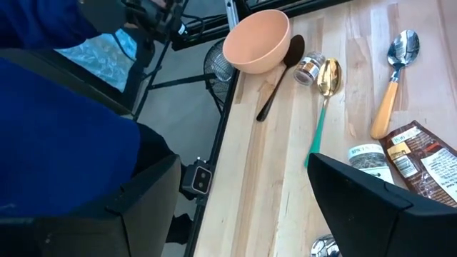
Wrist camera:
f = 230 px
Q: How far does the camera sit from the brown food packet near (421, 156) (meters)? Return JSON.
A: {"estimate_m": 0.282}
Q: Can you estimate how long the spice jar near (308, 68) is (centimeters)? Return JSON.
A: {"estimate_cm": 6.5}
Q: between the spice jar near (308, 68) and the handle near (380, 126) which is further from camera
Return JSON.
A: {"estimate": "spice jar"}
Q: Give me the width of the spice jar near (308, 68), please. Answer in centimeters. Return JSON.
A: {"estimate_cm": 3.9}
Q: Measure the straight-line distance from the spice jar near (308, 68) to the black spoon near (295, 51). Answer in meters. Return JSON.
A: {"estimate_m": 0.085}
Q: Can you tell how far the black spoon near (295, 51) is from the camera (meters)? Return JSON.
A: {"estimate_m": 0.485}
